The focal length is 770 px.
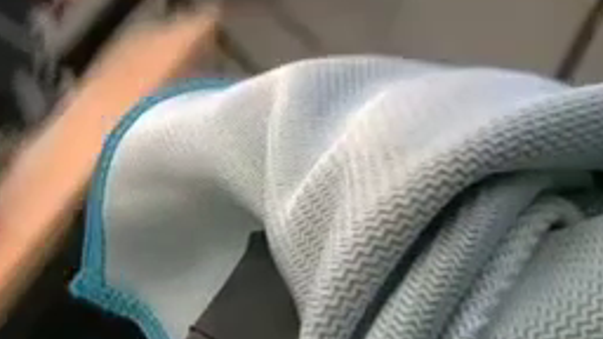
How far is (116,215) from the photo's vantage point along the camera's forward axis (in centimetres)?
11.6

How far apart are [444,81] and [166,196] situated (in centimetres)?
4.6

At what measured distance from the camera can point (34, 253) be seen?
5.524 ft

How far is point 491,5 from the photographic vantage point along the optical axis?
9.133 feet

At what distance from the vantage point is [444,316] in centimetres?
6.6

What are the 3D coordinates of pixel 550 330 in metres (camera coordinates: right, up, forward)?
(0.021, -0.014, 0.067)

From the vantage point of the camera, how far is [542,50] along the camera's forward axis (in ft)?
7.907

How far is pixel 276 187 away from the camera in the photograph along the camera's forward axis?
0.274ft

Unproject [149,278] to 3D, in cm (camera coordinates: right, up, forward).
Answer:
(-2.4, -1.7, 11.8)

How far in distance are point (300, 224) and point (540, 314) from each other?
2.4 cm

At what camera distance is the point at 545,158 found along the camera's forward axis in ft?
0.235

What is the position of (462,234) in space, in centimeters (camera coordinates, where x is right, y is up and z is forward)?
(1.4, -0.6, 6.9)

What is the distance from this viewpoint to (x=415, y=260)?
0.228 feet

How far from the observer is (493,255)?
71mm
